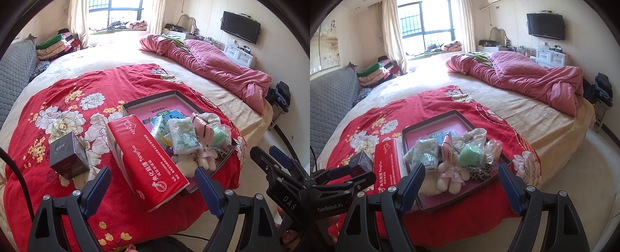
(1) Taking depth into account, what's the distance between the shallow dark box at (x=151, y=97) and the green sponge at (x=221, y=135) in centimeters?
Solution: 25.6 cm
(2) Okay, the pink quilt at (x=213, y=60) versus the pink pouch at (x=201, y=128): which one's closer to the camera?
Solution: the pink pouch
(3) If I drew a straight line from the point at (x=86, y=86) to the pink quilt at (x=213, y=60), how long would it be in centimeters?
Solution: 81.1 cm
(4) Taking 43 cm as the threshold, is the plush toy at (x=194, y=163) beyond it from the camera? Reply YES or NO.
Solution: NO
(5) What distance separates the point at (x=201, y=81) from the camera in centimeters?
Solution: 61.1 cm
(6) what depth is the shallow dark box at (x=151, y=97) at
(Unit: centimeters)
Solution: 39.3 cm
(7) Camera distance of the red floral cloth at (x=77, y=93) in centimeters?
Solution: 42.3 cm
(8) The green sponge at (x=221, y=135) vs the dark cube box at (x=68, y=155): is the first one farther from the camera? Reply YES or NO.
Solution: YES
